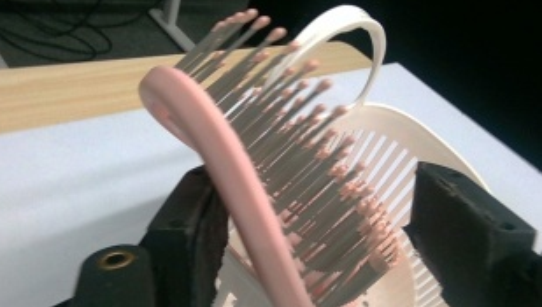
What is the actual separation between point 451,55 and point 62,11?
5.186 feet

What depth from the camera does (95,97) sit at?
1.105 ft

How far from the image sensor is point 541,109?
3.181 ft

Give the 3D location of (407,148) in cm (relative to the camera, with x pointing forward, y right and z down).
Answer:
(23.8, 8.7, -0.3)

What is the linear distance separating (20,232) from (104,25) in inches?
68.56

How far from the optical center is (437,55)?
113.2 centimetres

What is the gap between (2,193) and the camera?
21.9cm

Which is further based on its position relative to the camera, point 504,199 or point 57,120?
point 504,199

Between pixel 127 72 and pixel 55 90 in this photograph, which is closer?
pixel 55 90

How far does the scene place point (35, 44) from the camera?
1.482m

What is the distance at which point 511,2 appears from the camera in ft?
3.189

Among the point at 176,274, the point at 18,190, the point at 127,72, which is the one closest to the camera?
the point at 176,274

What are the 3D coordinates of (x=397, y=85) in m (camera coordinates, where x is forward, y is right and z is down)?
(0.525, 0.176, -0.095)

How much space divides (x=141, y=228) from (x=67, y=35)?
1.624 m

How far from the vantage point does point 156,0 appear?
2068 millimetres

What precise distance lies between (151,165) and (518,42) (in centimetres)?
106.2

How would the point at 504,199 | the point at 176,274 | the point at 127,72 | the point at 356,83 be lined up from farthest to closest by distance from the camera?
the point at 356,83 → the point at 504,199 → the point at 127,72 → the point at 176,274

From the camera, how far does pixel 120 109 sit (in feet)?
1.102

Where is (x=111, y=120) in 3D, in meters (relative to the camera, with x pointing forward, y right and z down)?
(0.291, -0.119, -0.025)

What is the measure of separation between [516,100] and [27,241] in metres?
1.147

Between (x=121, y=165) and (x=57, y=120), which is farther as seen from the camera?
(x=57, y=120)

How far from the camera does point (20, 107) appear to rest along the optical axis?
0.298 metres

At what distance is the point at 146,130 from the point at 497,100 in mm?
1052
